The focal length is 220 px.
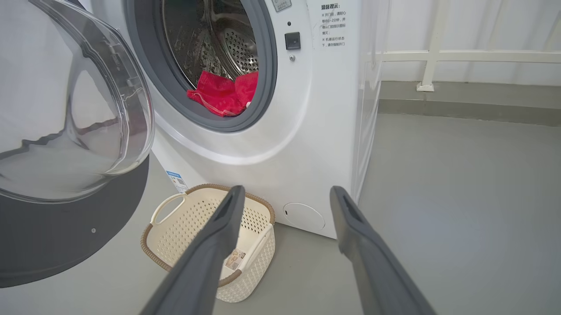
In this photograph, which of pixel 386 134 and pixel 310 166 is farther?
pixel 386 134

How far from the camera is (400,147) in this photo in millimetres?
759

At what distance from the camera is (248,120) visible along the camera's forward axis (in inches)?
16.53

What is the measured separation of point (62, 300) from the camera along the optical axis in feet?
1.713

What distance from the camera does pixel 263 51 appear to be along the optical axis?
322 mm

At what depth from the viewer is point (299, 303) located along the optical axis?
0.433m

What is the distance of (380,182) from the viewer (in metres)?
0.648

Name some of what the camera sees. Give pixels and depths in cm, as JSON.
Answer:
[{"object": "washing machine", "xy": [307, 131], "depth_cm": 35.5}, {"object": "basket", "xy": [184, 227], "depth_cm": 57.2}]

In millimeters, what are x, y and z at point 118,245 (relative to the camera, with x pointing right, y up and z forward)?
(-487, -270, 641)

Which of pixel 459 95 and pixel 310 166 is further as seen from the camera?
pixel 459 95

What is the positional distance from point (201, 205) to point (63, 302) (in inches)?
16.58

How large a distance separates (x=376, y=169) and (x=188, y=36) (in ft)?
2.147

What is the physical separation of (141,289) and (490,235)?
32.57 inches

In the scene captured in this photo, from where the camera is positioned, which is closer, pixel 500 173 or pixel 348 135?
pixel 348 135

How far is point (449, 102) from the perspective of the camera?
2.674 ft

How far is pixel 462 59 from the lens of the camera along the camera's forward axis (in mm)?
790

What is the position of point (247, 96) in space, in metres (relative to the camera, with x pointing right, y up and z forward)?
(-0.070, 0.132, 0.470)

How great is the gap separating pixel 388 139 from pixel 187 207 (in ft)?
2.353
